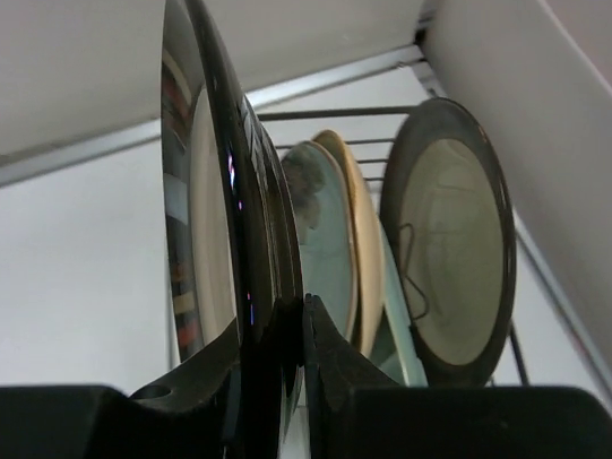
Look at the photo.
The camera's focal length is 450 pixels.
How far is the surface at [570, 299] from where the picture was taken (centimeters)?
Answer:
The camera is 47.7 cm from the surface at [570, 299].
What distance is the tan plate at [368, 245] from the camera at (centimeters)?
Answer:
I'd say 26.4 cm.
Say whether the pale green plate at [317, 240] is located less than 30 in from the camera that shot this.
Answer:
yes
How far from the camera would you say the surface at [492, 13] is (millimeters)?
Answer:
469 mm, roughly.
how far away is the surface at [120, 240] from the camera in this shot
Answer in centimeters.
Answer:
That's 45.2 cm.
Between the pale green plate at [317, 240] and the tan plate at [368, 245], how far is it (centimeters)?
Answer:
roughly 7.7 cm
